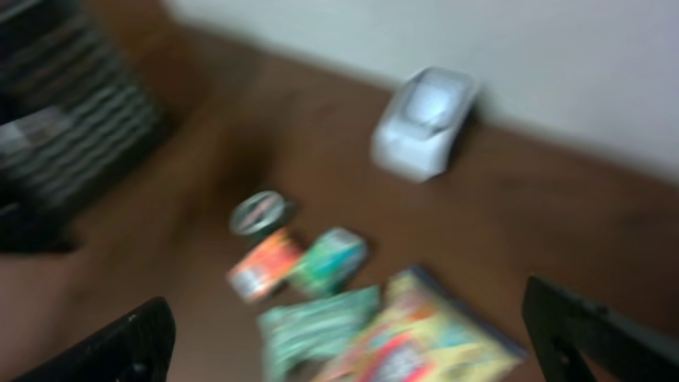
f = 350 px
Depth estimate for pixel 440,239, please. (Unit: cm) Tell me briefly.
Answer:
Around 42.3 centimeters.
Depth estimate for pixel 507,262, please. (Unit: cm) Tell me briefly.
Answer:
Around 39.1 centimeters.
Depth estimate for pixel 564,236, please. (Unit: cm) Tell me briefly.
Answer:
Around 39.2 centimeters.
